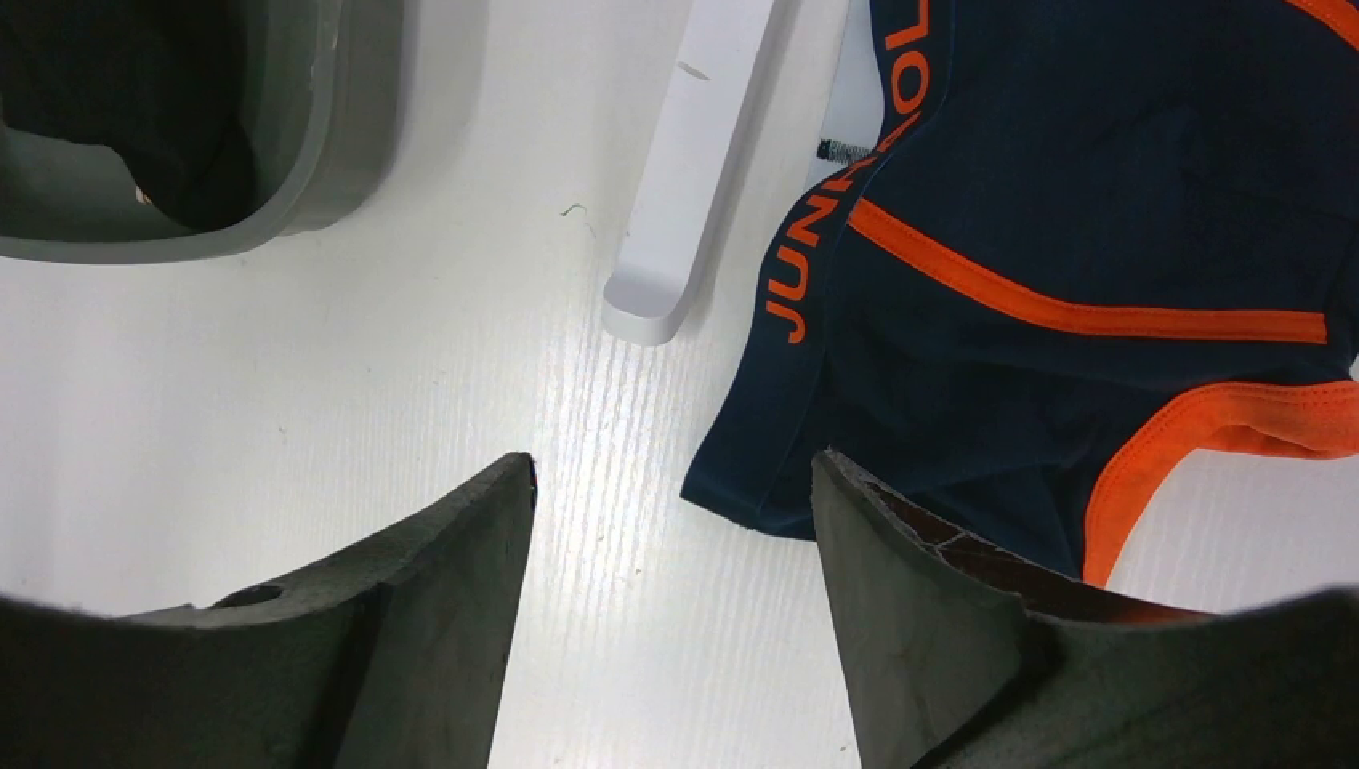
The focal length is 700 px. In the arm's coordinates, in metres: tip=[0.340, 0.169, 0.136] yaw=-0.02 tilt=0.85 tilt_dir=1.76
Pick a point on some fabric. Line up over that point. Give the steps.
Fabric: pixel (1060, 284)
Where the gripper would land: (741, 414)
Gap right in the image ≈ 0.102 m
Gap up in the image ≈ 0.044 m
Image right, in the arm's axes = (cos(yaw), sin(yaw)) = (cos(-0.02), sin(-0.02)) = (1.000, -0.020)
Image up, in the arm's axes = (-sin(yaw), cos(yaw)) = (0.020, 1.000)
Move = gap right * image right + gap up * image up = 0.102 * (1.000, -0.020) + 0.044 * (0.020, 1.000) = (0.103, 0.042) m
Goal = tip + move = (0.340, 0.169) + (0.103, 0.042) = (0.443, 0.211) m
Distance to move = sqrt(0.103^2 + 0.042^2) = 0.111 m
Lined up before the move (within 0.02 m)? 0.111 >= 0.02, so no
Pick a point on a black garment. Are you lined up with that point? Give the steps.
Black garment: pixel (116, 64)
Where the gripper would land: (741, 414)
Gap right in the image ≈ -0.233 m
Gap up in the image ≈ 0.132 m
Image right, in the arm's axes = (cos(yaw), sin(yaw)) = (cos(-0.02), sin(-0.02)) = (1.000, -0.020)
Image up, in the arm's axes = (-sin(yaw), cos(yaw)) = (0.020, 1.000)
Move = gap right * image right + gap up * image up = -0.233 * (1.000, -0.020) + 0.132 * (0.020, 1.000) = (-0.230, 0.137) m
Goal = tip + move = (0.340, 0.169) + (-0.230, 0.137) = (0.110, 0.306) m
Distance to move = sqrt((-0.230)^2 + 0.137^2) = 0.268 m
Lined up (within 0.02 m)? 0.268 >= 0.02, so no
